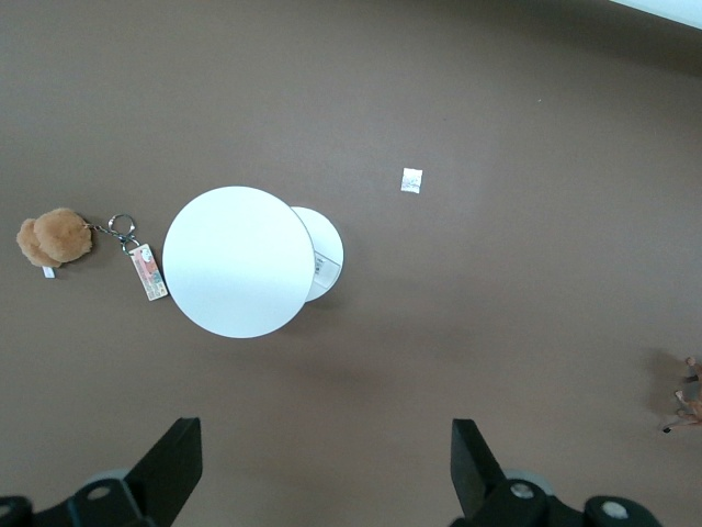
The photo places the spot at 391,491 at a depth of 59 cm.
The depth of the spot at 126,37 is 51 cm.
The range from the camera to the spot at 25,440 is 56 cm.
